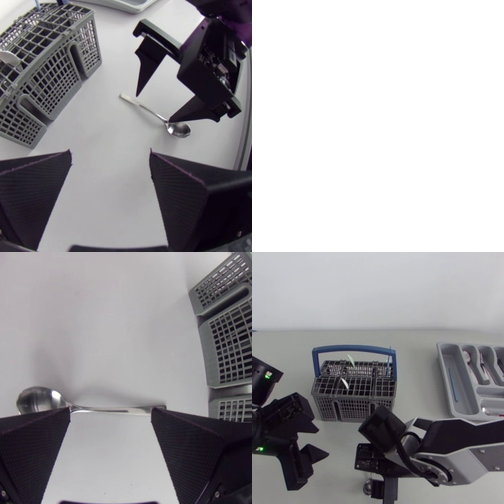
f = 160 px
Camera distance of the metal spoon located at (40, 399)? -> Roughly 108 millimetres
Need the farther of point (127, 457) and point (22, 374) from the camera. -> Point (127, 457)
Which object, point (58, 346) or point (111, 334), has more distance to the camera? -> Point (111, 334)
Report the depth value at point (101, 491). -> Roughly 118 millimetres
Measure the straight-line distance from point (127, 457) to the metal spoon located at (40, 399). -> Roughly 90 millimetres
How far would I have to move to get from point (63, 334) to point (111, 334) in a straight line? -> Roughly 45 millimetres
